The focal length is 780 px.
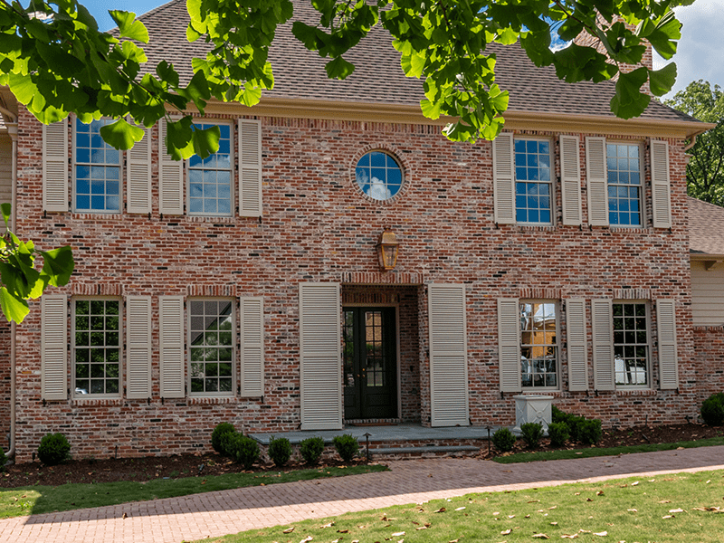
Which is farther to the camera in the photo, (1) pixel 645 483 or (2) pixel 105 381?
(2) pixel 105 381

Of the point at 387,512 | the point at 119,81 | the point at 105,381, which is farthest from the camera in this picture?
the point at 105,381

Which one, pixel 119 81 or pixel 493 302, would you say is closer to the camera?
pixel 119 81

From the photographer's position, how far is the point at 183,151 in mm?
3550

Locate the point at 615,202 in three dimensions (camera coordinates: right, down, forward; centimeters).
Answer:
(465, -127, 1469)

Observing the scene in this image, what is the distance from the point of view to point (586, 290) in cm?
1424

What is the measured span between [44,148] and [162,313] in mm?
3126

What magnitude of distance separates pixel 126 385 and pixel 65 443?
124 cm

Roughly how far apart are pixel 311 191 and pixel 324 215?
0.46 metres

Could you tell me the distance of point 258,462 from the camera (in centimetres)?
1107

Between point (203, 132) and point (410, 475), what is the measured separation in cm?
728

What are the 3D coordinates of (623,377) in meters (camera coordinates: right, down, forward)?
(4.71, 1.93, 14.49)

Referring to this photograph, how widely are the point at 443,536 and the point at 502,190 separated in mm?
8589

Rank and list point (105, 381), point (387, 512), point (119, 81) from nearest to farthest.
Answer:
point (119, 81) < point (387, 512) < point (105, 381)

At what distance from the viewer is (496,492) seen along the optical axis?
846cm

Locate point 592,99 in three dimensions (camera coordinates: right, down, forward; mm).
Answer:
(4337, -3262, 15076)

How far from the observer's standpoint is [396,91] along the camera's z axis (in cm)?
1388

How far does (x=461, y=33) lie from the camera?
13.3 ft

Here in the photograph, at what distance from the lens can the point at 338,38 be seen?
4.31 metres

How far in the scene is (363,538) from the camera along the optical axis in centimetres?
639

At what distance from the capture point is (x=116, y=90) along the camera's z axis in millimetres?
3007

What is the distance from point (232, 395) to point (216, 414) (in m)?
0.37

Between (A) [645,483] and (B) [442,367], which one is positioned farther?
(B) [442,367]
